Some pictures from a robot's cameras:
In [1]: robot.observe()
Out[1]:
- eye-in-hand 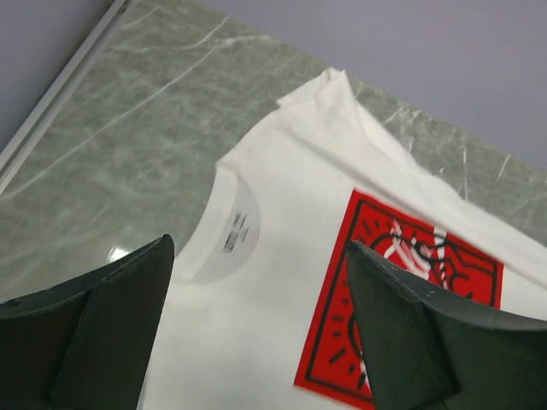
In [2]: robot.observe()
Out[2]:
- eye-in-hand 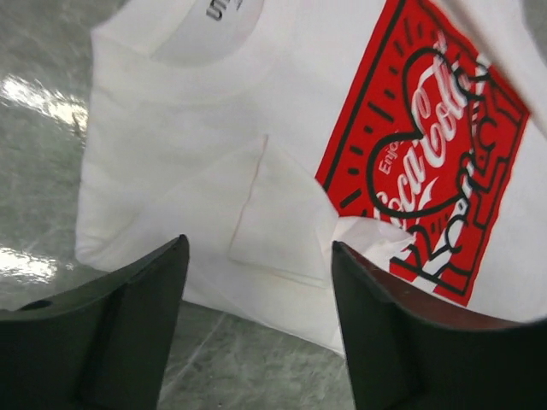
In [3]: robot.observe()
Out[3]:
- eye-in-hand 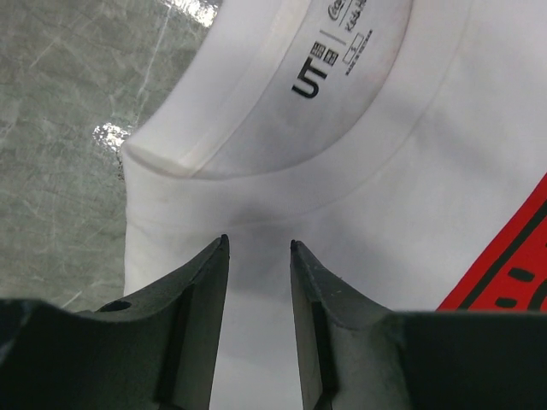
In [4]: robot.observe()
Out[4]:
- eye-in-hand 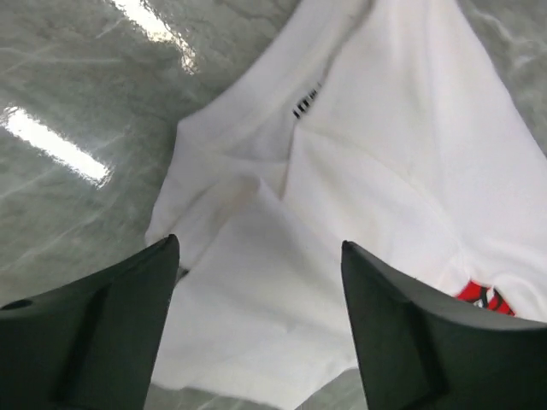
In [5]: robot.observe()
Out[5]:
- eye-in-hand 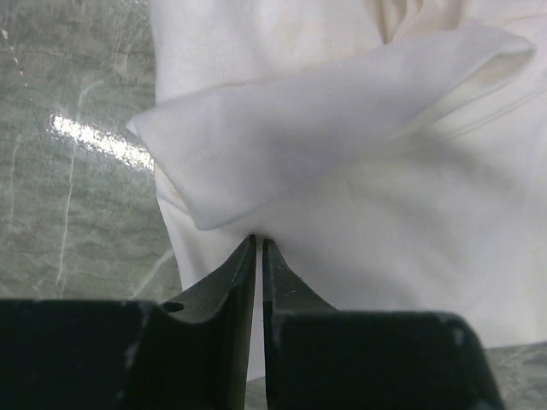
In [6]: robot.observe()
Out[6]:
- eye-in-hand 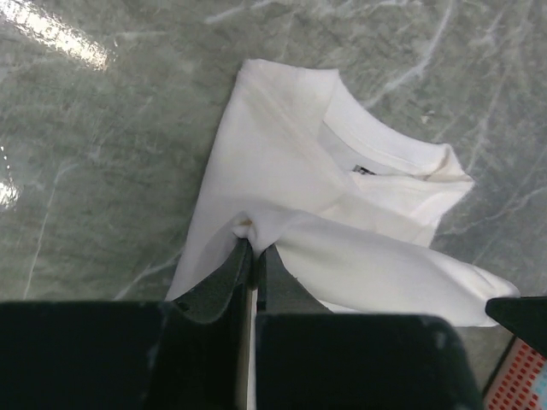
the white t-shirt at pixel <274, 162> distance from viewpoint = 22 cm
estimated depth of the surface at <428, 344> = 3 cm
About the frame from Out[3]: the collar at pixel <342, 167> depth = 15 cm
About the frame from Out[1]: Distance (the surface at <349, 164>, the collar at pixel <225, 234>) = 20 cm
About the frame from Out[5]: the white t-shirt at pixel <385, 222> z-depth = 16 cm
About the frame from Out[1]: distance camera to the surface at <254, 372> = 36 cm
